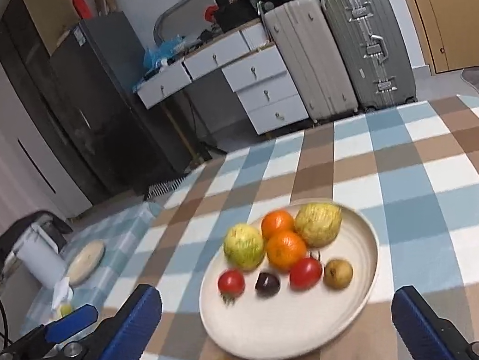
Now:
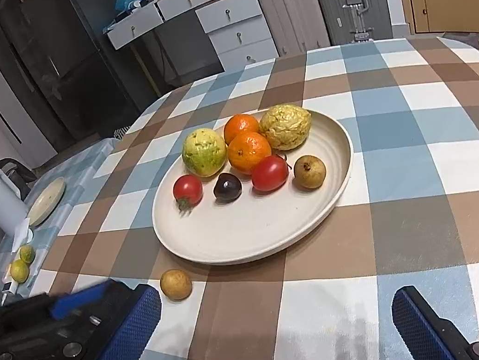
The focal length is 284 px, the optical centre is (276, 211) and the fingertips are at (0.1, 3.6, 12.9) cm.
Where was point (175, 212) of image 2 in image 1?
[220, 304]
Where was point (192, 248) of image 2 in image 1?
[237, 343]
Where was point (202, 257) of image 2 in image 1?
[246, 352]
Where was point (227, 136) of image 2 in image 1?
[264, 232]
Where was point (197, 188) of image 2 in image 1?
[240, 282]
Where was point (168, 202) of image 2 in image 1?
[213, 294]
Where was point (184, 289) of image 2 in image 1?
out of view
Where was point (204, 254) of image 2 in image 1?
[248, 349]
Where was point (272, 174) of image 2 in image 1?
[307, 275]
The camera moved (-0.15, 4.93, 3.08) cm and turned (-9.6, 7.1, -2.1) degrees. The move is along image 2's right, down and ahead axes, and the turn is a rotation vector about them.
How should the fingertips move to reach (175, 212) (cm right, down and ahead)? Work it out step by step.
Match in image 1: (220, 304)
Lens distortion: too large to triangulate
Estimated depth ≈ 28.6 cm
Right of the camera ≈ -10.7 cm
Down from the camera ≈ 0.1 cm
Offset = (right, down, depth) − fingertips = (-10.7, 0.1, 28.6) − (0.1, 3.6, 12.9) = (-10.8, -3.5, 15.7) cm
Would closing now pinch that exact spot? no
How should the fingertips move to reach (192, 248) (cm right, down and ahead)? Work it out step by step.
Match in image 1: (237, 343)
Lens distortion: too large to triangulate
Estimated depth ≈ 24.5 cm
Right of the camera ≈ -7.5 cm
Down from the camera ≈ 3.4 cm
Offset = (right, down, depth) − fingertips = (-7.5, 3.4, 24.5) − (0.1, 3.6, 12.9) = (-7.6, -0.2, 11.6) cm
Would closing now pinch that exact spot? no
